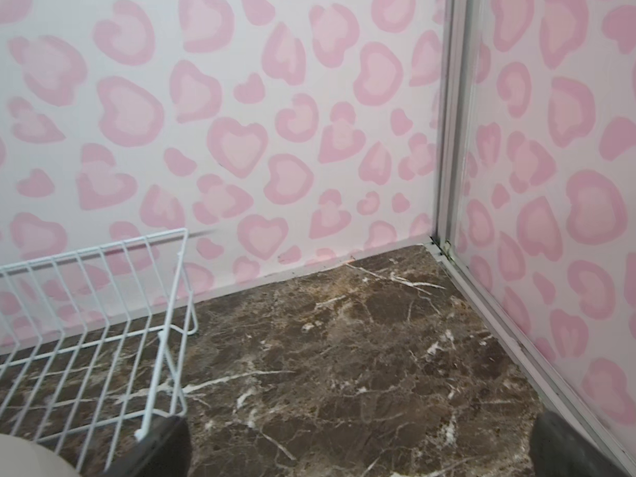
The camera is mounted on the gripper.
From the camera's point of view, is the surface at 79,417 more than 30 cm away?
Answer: Yes.
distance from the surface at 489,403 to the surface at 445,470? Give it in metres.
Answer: 0.080 m.
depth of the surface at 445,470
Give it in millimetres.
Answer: 303 mm.
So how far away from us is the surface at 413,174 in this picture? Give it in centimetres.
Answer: 53.8 cm.
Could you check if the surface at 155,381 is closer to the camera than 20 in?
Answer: Yes.
